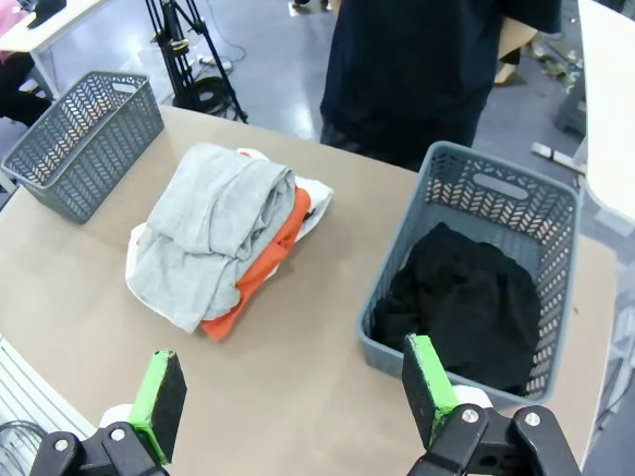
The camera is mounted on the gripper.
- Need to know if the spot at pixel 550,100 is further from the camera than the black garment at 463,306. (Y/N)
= Y
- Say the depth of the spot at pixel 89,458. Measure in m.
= 0.080
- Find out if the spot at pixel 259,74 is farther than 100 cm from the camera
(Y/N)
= Y
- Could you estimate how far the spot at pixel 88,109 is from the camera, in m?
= 0.777
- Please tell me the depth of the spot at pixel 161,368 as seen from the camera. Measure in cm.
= 11.6
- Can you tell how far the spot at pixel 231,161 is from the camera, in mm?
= 527
